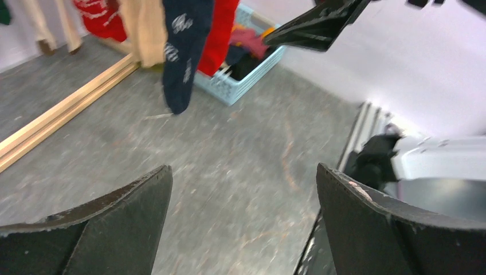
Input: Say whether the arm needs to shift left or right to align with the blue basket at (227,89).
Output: Left
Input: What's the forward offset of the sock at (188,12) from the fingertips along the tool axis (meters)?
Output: 0.185 meters
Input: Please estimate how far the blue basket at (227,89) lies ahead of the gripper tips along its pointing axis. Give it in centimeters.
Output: 36.1 centimeters
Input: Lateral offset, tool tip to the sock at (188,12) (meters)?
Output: Left: 0.058 meters
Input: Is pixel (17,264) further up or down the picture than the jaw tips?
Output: Down
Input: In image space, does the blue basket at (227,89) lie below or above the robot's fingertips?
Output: Above
